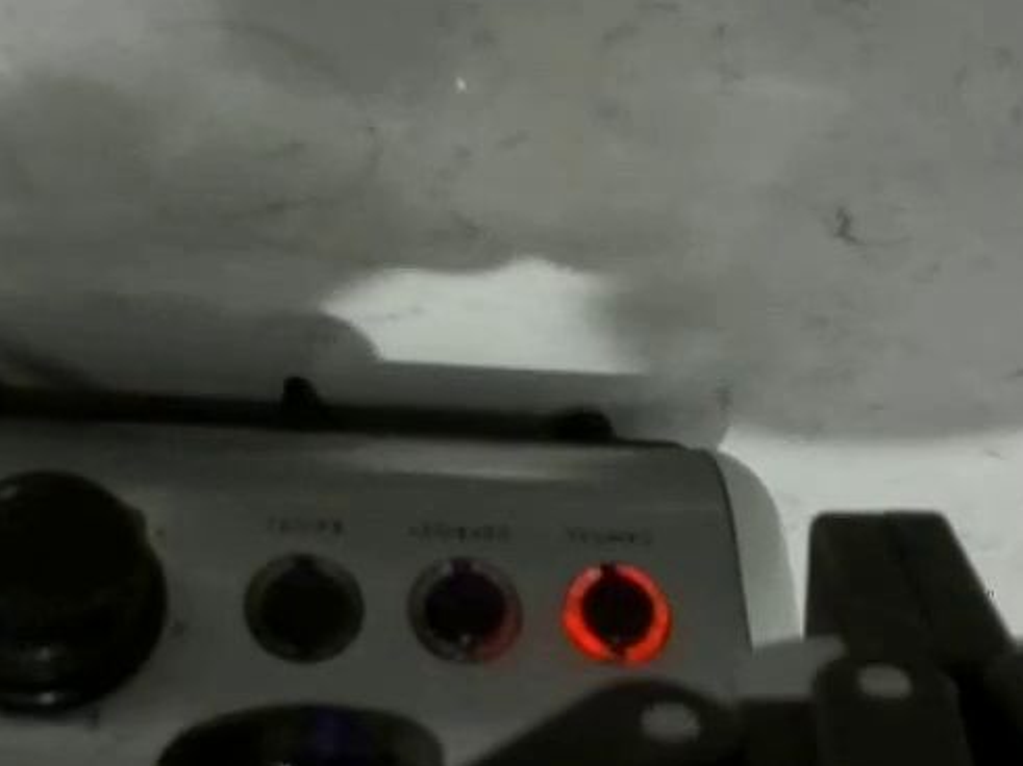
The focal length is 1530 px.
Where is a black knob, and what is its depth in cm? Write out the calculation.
Position in the image: (42, 585)
Edge pixels: (42, 473), (42, 712)
Span in pixels = 712 - 473 = 239 px
Real span ≈ 3.0 cm
Depth = focal length × real span / span in pixels = 1530 × 3.0 / 239 = 19.2 cm
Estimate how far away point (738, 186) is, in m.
0.220
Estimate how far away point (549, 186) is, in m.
0.217
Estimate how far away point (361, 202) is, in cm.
21.7
